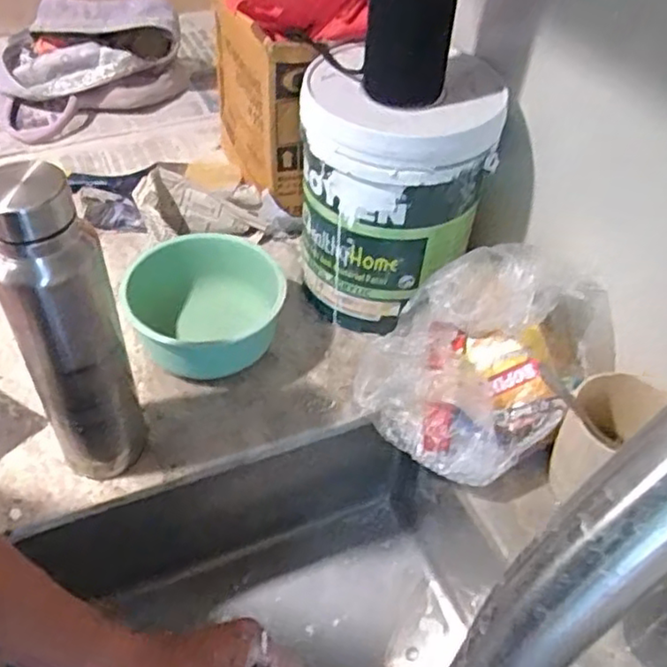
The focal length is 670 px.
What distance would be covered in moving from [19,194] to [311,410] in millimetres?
325

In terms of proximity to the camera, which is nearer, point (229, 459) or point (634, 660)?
point (634, 660)

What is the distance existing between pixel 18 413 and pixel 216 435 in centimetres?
17.9

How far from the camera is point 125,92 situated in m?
0.896

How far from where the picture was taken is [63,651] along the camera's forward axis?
0.414 m

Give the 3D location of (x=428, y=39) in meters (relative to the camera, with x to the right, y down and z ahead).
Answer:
(0.086, -0.269, 0.608)

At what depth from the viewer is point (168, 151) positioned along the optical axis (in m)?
0.870

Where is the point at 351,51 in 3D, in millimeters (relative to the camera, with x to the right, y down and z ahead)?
(16, -258, 604)

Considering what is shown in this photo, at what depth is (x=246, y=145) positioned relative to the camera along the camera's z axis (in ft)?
2.449

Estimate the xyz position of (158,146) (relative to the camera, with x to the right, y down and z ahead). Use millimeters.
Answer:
(-235, -252, 878)

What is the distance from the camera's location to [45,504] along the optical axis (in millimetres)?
532

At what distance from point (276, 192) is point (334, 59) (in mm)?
178

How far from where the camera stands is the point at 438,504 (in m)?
0.681

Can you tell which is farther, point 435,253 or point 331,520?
point 331,520

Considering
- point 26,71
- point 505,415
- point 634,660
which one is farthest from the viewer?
point 26,71

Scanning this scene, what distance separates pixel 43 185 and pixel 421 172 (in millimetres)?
293

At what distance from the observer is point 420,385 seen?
566 millimetres

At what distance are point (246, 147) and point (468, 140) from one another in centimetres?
30.5

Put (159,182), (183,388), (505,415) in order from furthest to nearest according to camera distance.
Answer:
(159,182) > (183,388) > (505,415)

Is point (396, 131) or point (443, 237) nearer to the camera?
point (396, 131)

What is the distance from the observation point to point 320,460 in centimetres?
74.4

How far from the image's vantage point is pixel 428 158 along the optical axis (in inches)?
20.83

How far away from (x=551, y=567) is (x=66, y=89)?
0.920m
